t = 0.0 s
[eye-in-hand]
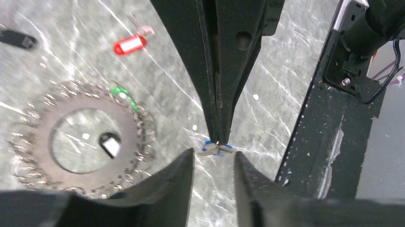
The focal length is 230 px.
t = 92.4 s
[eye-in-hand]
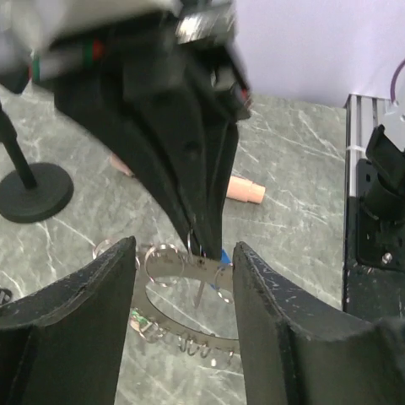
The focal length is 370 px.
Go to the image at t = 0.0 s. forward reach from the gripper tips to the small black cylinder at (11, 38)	21.0 cm
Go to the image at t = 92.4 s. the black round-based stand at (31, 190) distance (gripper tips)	44.6 cm
